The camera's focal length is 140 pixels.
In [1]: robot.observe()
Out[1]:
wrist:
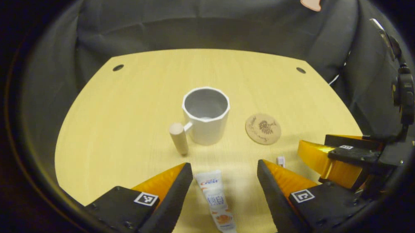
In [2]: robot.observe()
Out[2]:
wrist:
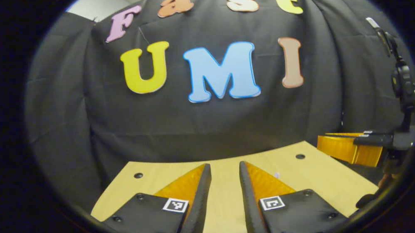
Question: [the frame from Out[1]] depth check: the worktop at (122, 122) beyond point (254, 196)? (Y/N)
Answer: Y

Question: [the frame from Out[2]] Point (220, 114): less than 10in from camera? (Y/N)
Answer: N

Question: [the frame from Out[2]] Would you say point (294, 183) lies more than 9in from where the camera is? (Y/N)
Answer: Y

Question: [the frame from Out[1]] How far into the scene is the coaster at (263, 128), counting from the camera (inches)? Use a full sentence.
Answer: The range from the camera to the coaster at (263, 128) is 10.1in.

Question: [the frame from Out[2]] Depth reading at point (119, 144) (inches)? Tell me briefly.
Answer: The camera depth at point (119, 144) is 22.1in.

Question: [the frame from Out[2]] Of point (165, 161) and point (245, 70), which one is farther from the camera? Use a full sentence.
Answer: Of point (245, 70) and point (165, 161), the one with the larger depth is point (165, 161).

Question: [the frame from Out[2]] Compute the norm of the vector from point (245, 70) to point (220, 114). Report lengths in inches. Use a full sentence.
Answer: The segment joining point (245, 70) and point (220, 114) has a length of 9.3in.

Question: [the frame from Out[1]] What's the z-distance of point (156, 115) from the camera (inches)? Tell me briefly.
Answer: The z-distance from the camera to point (156, 115) is 10.9in.

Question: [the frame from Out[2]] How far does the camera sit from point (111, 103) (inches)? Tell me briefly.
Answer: The camera sees point (111, 103) at a depth of 20.2in.

